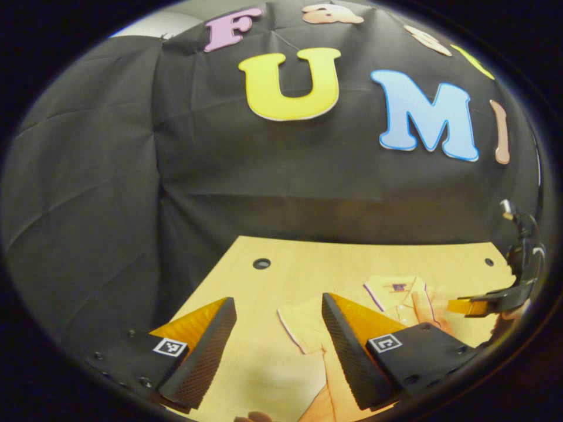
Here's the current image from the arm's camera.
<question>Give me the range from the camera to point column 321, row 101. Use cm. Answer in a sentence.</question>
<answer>Point column 321, row 101 has a depth from the camera of 53.4 centimetres.</answer>
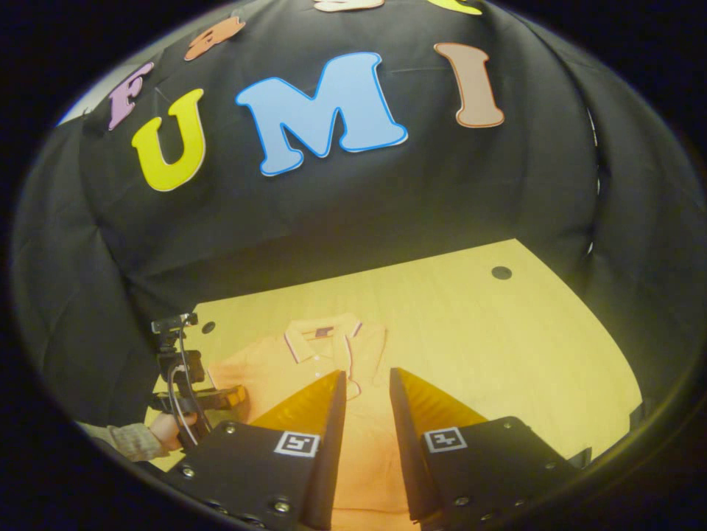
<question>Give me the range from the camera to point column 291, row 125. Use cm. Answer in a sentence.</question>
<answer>Point column 291, row 125 has a depth from the camera of 47.8 centimetres.</answer>
